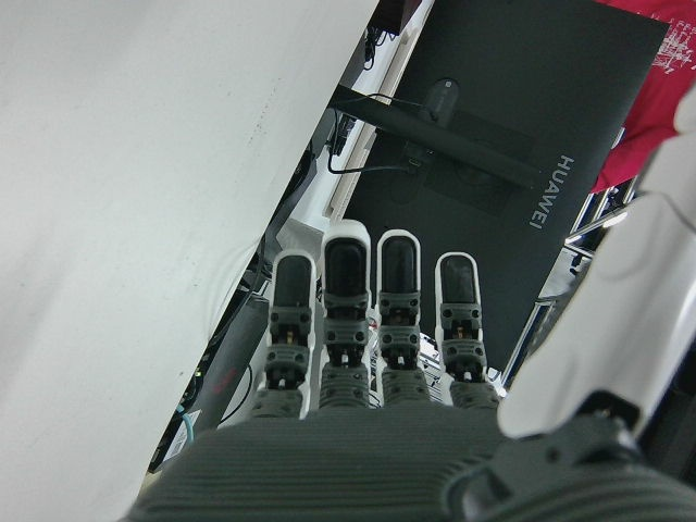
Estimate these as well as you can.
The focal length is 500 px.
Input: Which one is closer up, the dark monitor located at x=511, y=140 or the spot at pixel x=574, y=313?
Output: spot at pixel x=574, y=313
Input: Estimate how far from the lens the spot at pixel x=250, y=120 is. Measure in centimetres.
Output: 42.7
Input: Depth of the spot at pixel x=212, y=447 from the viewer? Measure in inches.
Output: 3.4
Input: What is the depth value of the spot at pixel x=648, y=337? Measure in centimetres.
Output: 7.0
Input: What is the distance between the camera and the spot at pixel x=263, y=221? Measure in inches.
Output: 21.8
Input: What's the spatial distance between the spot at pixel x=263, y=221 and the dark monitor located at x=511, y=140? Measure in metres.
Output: 0.380
